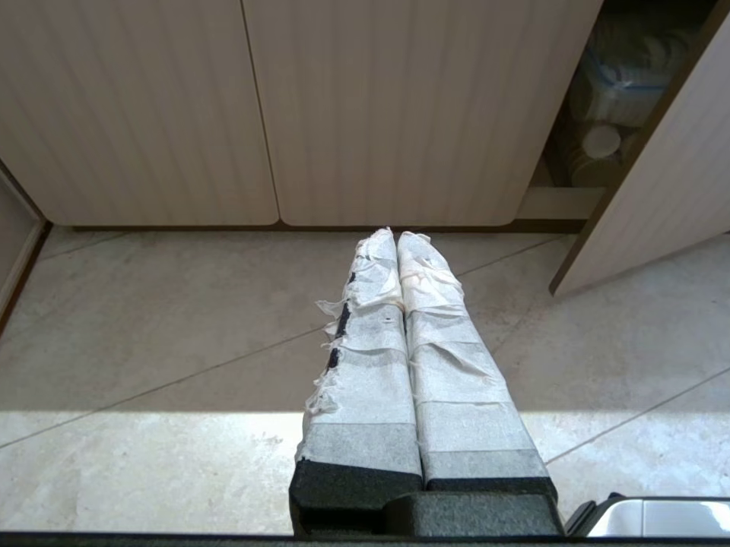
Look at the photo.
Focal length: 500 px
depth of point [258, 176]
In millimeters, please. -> approx. 814 millimetres
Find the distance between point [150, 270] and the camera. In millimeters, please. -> approx. 914 millimetres
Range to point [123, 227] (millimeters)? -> approx. 974 millimetres
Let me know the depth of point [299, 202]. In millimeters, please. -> approx. 865 millimetres
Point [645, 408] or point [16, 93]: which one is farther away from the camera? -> point [645, 408]
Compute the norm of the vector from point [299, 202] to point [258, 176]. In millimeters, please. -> approx. 86 millimetres
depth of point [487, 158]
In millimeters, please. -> approx. 790 millimetres
